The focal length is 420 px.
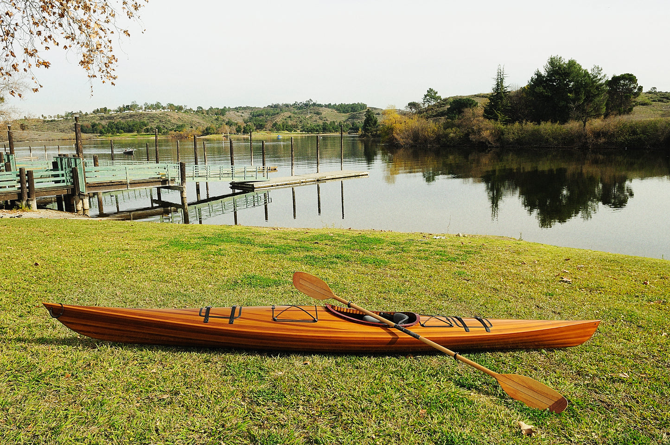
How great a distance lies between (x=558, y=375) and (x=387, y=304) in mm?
2227

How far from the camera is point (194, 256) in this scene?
799cm

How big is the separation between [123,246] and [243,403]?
628 cm

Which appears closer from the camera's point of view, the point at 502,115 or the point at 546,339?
the point at 546,339

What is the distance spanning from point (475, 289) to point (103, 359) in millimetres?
4997

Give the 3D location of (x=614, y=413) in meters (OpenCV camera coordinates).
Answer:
(2.25, 1.54, 3.37)

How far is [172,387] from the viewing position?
3.53 metres

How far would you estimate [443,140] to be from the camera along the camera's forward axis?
68.2 m

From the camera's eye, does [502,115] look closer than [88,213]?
No

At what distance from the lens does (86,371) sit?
3.69 metres

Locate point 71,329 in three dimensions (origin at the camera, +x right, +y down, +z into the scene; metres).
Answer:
(-2.74, 1.12, 4.35)

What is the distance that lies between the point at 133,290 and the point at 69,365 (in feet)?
7.23

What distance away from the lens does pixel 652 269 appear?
7.75 meters

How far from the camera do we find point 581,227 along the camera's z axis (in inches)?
655

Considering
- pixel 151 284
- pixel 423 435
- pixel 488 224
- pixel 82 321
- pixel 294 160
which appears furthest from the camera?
pixel 294 160

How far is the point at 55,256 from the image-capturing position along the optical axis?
289 inches

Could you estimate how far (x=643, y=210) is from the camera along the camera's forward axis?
19.5 meters

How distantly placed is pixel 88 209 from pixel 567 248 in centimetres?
2021

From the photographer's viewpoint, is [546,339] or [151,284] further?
[151,284]

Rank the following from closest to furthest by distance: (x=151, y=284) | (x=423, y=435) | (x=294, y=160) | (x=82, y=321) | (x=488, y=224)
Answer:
(x=423, y=435) → (x=82, y=321) → (x=151, y=284) → (x=488, y=224) → (x=294, y=160)

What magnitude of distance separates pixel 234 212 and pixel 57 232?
12.9 meters

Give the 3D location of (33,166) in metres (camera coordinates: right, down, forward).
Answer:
(-16.51, -3.09, 22.91)

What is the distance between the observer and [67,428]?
3.00 metres
